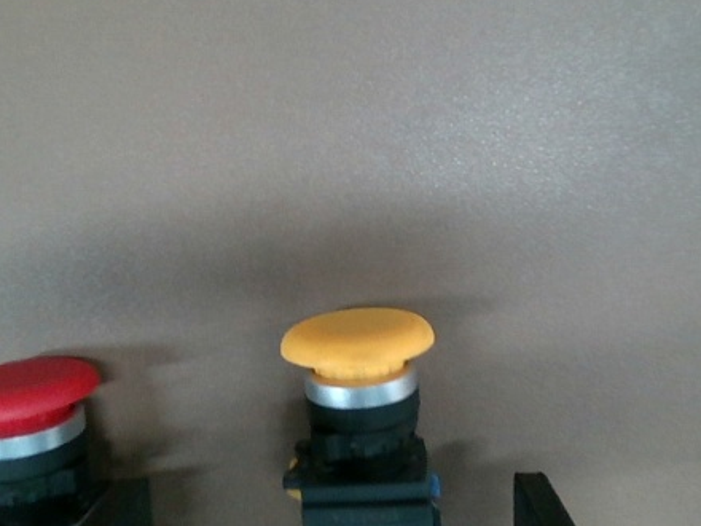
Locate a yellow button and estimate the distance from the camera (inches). 357,429, 6.2 inches
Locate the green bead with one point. The camera can't see the green bead from here.
